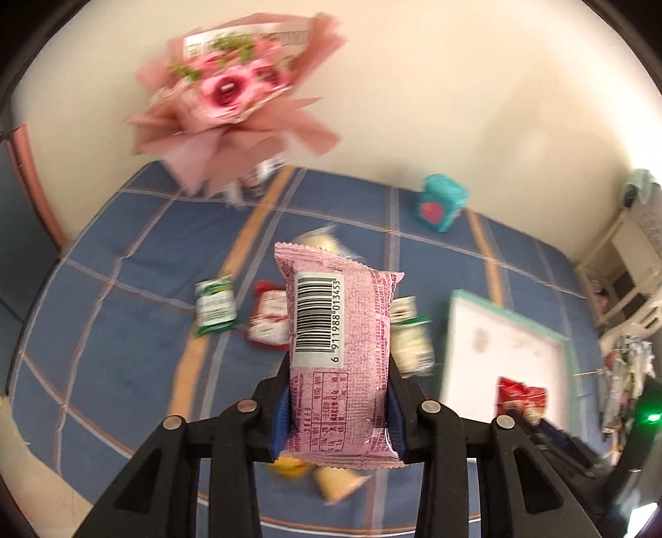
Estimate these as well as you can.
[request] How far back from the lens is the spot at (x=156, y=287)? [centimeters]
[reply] 29.8cm from the camera.
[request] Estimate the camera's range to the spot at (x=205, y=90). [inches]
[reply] Approximately 8.0in.
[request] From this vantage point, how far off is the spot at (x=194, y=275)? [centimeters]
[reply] Looks like 32.0cm.
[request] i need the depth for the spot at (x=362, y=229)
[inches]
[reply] Depth: 16.4in.
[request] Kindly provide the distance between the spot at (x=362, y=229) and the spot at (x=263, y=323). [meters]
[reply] My estimate is 0.234m.
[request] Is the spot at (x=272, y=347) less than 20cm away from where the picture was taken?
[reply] No
